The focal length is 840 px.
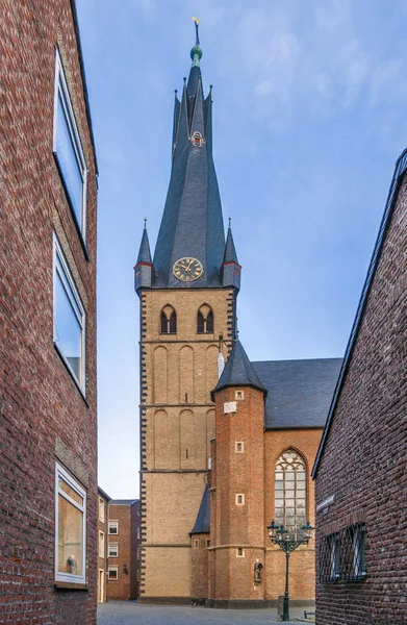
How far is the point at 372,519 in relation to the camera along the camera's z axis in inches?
418

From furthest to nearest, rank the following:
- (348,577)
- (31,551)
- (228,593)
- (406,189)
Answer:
(228,593)
(348,577)
(406,189)
(31,551)

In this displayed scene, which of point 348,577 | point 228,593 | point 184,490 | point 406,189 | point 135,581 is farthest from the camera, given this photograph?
point 135,581

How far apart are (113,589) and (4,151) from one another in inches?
2579

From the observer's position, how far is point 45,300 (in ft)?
24.2

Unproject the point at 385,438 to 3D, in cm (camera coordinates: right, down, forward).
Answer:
(217, 149, 1004)

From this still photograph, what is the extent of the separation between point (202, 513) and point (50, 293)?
42639 millimetres

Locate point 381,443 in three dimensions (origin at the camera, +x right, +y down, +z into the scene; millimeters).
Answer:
(2157, 1583, 10234)

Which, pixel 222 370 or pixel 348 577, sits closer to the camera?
pixel 348 577

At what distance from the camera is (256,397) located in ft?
148

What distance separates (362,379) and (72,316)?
13.7ft

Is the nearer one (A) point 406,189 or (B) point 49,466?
(B) point 49,466

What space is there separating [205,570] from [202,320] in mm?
15691

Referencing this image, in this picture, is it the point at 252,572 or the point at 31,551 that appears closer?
the point at 31,551

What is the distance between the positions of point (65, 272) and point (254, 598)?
35681 millimetres

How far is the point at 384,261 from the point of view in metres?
10.4

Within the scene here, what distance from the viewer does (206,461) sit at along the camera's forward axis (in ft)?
169

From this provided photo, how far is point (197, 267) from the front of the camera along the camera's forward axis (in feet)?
182

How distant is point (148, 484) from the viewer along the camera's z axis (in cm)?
5128

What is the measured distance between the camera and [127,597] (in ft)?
218

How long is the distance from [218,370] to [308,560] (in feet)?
45.4

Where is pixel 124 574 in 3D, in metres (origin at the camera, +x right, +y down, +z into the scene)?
(-6.30, 20.86, 67.31)

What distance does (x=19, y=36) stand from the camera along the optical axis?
6.20 m
